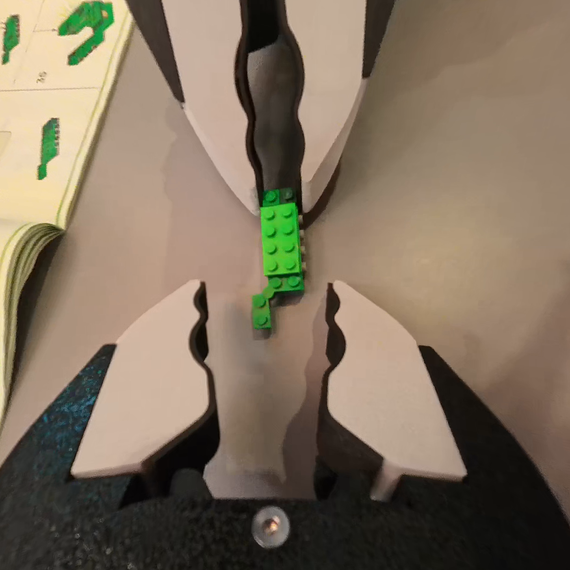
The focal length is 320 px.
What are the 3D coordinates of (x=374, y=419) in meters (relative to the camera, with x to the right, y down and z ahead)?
(0.020, 0.031, 0.070)

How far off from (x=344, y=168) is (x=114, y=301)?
144 millimetres

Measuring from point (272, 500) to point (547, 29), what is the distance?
0.795 ft

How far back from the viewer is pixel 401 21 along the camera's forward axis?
0.630 ft

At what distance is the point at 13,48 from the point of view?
245 mm

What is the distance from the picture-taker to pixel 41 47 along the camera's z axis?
239 mm

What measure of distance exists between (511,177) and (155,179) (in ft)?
0.610

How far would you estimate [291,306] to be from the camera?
15.6 centimetres

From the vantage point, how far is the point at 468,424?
70mm

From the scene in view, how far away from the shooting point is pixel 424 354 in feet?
0.295

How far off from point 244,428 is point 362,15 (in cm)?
16.5

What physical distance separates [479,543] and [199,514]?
0.150 ft

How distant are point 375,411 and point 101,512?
0.058 metres

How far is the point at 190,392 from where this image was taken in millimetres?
74

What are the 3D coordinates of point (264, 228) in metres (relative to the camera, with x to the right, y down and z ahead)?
(-0.010, -0.024, 0.146)

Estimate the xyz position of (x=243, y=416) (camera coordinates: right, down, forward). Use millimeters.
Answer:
(-20, 63, 144)

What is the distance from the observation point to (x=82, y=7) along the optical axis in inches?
9.51

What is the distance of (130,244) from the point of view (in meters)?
0.181
